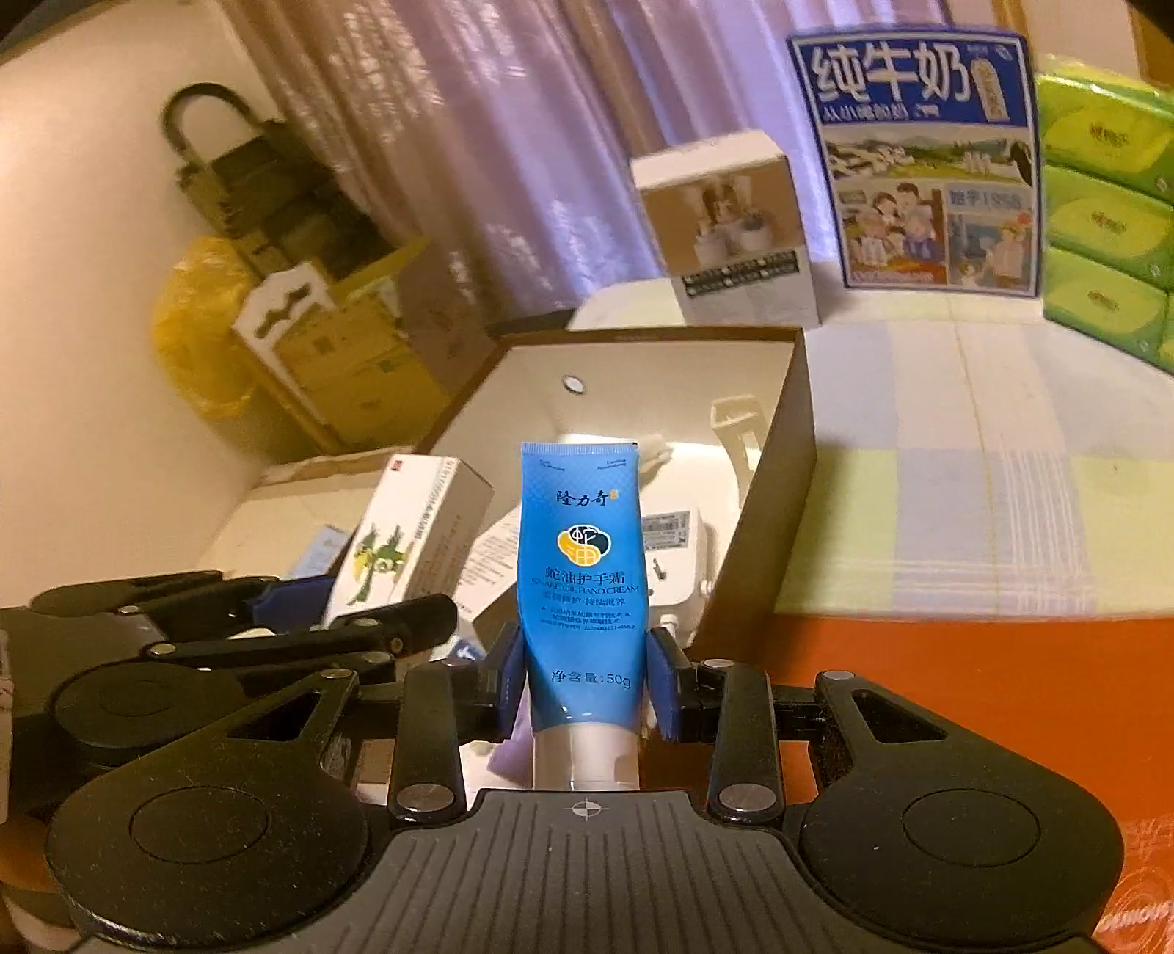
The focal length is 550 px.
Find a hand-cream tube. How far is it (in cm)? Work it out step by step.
Location: (580, 548)
Opposite edges: (519, 616), (646, 616)
Span in pixels = 646 - 519 = 127 px
Physical span: about 3.5 cm
Depth = focal length * physical span / span in pixels = 550 * 3.5 / 127 = 15.2 cm
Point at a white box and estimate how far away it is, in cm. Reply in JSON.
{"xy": [719, 200], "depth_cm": 40.3}
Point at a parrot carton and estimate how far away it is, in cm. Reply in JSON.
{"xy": [417, 531], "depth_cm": 19.9}
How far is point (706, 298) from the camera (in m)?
0.48
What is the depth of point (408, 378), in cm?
110.3
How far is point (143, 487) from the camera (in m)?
1.12
